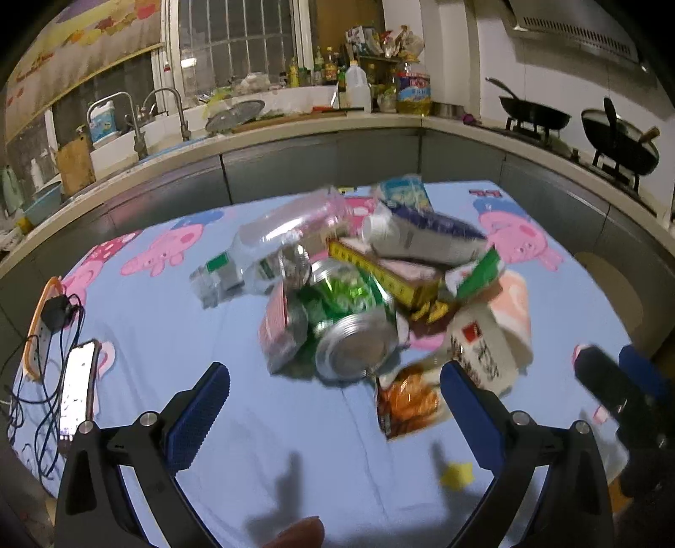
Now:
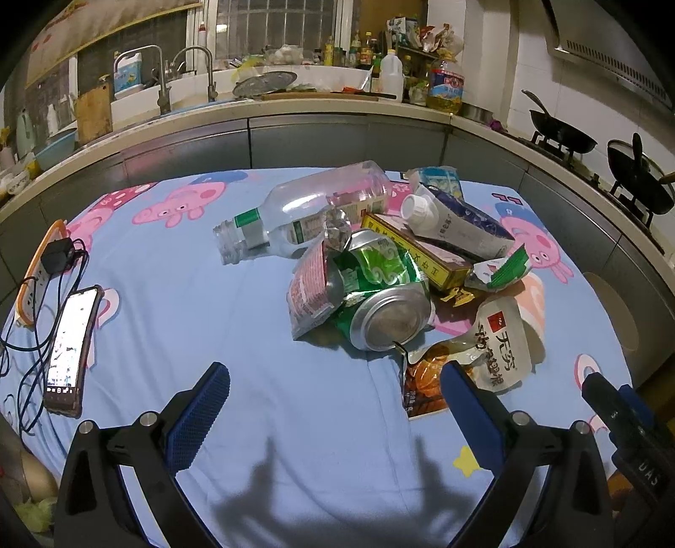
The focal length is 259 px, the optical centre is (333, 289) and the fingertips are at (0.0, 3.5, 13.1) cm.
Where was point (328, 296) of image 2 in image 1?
[292, 332]
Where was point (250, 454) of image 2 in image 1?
[238, 485]
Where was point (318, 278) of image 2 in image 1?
[279, 316]
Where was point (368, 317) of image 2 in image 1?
[331, 350]
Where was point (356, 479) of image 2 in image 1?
[339, 503]
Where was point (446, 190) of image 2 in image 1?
[409, 202]
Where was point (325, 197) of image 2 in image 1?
[288, 231]
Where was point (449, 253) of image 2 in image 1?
[418, 268]
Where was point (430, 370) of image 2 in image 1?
[404, 392]
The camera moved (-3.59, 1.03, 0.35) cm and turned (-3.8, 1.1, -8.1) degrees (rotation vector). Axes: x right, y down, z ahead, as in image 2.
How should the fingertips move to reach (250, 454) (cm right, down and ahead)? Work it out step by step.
Match in image 1: (238, 485)
Lens distortion: too large to triangulate
Depth ≈ 15.2 cm
Right of the camera ≈ -6.0 cm
Down from the camera ≈ 11.9 cm
From the fingertips = (right, down, depth) - fingertips = (-6.0, 11.9, 15.2) - (0.0, 3.5, 13.1) = (-6.0, 8.4, 2.1) cm
If I closed now, would that point be between the fingertips? no
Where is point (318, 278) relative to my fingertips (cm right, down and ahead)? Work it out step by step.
Match in image 1: (279, 316)
Lens distortion: small
With the camera's turn undone = (279, 316) rotated by (3.8, -1.1, 8.1) degrees = (272, 291)
Disparity in x = 272 - 318 = -46 px
Pixels from centre = 272 - 333 = -61 px
Depth = (focal length × move right - pixels from centre × move ahead) / disparity = (259 × (-3.59) - (-61) × 0.35) / (-46) = (-929.81 - (-21.35)) / (-46) = -908.46 / (-46) = 19.7 cm
Right of the camera = (x - centre x) × depth / focal length = (318 - 333) × 19.7 / 259 = -1.1 cm
Down from the camera = (y - centre y) × depth / focal length = (278 - 289) × 19.7 / 259 = -0.8 cm
From the fingertips = (right, down, depth) - fingertips = (-1.1, -0.8, 19.7) - (0.0, 3.5, 13.1) = (-1.1, -4.3, 6.6) cm
If I closed now, would that point be between the fingertips? no
